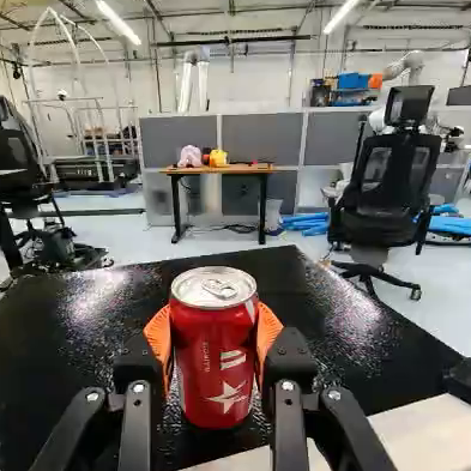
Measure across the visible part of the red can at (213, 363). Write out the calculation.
True size ~ 11.1 cm
Endpoints: (213, 266), (213, 428)
Size in pixels = 428 - 266 = 162 px
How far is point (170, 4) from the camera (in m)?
5.894
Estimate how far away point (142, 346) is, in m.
0.149
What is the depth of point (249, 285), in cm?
17.9
